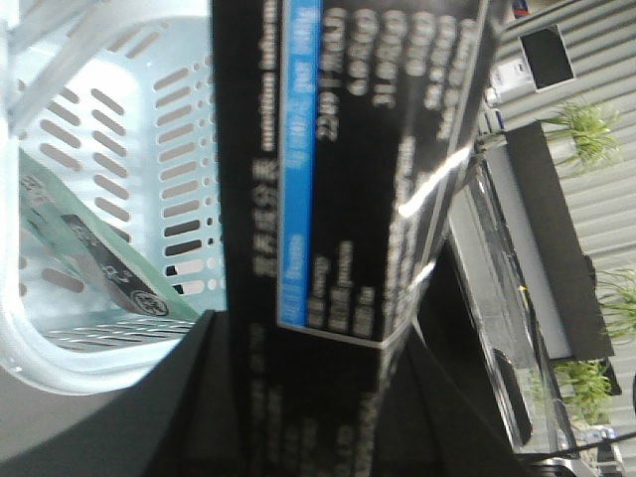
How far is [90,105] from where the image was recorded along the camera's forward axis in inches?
15.88

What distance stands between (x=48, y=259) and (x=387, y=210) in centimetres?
35.6

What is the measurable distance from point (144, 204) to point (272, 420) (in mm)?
372

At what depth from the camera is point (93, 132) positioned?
402mm

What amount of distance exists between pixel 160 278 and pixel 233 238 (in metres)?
0.268

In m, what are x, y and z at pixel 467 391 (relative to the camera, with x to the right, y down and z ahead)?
(0.234, 0.252, 0.710)

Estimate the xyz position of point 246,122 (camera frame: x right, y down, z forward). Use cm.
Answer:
(-0.8, -1.2, 6.3)

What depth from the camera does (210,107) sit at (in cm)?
41.3

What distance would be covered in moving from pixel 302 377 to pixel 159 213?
1.213 ft

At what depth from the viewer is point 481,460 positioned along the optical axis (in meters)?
0.069

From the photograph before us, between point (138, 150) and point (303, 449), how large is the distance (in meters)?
0.392

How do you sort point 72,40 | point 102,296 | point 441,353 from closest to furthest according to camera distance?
point 72,40 → point 102,296 → point 441,353

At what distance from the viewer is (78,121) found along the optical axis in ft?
1.288

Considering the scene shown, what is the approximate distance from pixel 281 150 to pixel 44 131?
0.366 metres

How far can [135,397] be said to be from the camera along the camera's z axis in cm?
7.7

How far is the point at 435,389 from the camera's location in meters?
0.083

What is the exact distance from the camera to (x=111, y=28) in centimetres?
20.1

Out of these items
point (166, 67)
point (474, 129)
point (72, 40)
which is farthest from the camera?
point (166, 67)

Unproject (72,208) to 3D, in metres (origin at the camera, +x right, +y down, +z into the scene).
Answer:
(-0.144, -0.005, 0.302)

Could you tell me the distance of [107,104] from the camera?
16.35 inches

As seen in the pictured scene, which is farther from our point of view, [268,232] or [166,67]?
[166,67]

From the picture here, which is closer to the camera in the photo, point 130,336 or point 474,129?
point 474,129

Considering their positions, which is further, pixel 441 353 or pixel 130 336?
pixel 441 353
